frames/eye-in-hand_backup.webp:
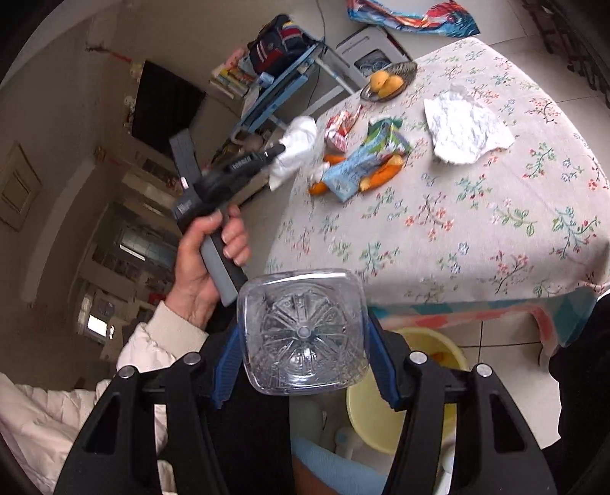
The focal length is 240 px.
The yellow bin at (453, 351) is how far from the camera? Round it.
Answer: The camera is 26 cm from the yellow bin at (453, 351).
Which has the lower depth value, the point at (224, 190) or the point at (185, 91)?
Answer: The nearer one is the point at (224, 190).
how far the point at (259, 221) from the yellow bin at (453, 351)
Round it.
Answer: The distance is about 173 cm.
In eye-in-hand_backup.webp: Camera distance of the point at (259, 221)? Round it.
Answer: That's 184 cm.
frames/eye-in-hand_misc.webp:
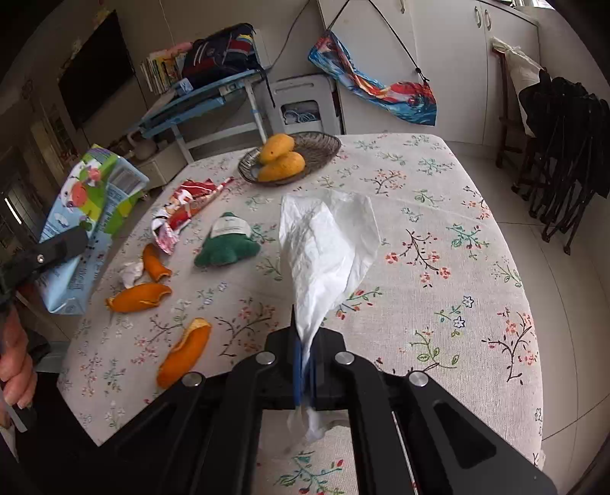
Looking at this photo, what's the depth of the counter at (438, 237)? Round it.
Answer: Maybe 18 cm.
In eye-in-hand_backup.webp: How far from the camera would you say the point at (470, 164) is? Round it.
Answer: The depth is 18 cm.
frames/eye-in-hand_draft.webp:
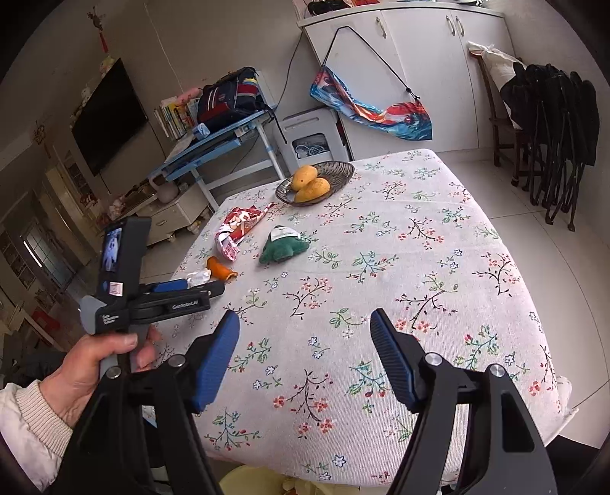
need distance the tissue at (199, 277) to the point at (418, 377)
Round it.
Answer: My estimate is 31 cm.
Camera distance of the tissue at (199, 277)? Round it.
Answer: Looks like 31 cm.
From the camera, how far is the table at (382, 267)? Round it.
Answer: 23 cm from the camera.
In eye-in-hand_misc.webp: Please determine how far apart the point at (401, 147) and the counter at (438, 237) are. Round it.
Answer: My estimate is 18 cm.
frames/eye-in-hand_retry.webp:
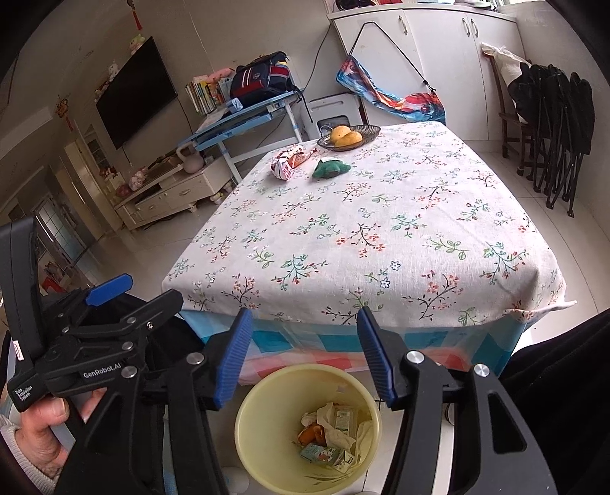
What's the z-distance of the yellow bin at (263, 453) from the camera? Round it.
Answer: I'd say 28 cm.
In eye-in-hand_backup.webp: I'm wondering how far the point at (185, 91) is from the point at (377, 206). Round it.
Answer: I'd say 209 cm.
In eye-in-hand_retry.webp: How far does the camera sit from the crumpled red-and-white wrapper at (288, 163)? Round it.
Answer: Estimated at 44 cm.
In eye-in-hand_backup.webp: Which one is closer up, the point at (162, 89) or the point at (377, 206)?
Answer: The point at (377, 206) is closest.
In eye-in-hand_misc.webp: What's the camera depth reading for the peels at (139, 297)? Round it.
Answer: I'd say 19 cm.
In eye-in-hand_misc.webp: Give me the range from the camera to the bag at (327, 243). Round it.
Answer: About 12 cm from the camera.
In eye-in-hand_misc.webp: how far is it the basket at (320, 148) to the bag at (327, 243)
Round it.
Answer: roughly 26 cm
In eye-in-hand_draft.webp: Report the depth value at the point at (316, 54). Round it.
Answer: Its depth is about 85 cm.
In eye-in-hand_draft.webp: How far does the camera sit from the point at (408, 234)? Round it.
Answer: It's about 25 cm away.
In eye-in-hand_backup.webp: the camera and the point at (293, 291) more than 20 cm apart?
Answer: no
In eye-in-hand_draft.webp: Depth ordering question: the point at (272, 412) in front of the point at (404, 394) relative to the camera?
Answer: no
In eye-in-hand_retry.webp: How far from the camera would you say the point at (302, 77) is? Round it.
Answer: Estimated at 125 cm.
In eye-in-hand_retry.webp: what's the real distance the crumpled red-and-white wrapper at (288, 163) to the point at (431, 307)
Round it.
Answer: Estimated: 37 cm.
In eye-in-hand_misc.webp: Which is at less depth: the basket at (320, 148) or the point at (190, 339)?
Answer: The point at (190, 339), by the look of it.
